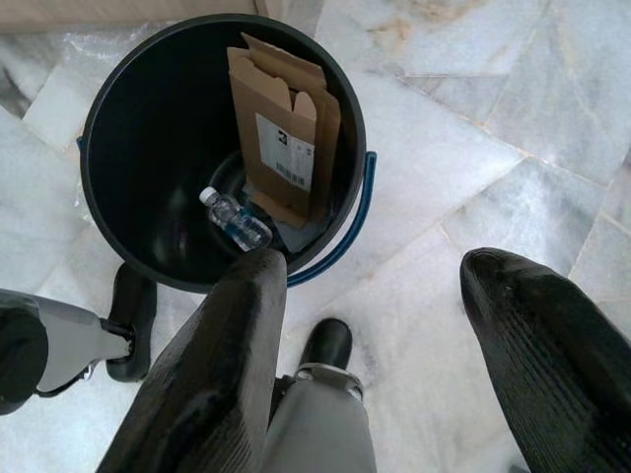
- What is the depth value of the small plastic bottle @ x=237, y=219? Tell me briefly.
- Estimated at 25.3 inches.
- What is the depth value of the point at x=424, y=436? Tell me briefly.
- Estimated at 24.7 inches.
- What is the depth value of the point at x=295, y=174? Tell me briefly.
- Estimated at 21.5 inches.
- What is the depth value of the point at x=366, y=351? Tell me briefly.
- Estimated at 25.5 inches.
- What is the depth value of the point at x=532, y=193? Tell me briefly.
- Estimated at 26.1 inches.
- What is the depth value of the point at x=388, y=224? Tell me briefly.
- Estimated at 26.2 inches.
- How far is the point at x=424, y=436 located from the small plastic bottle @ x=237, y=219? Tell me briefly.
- Looks like 18.0 inches.
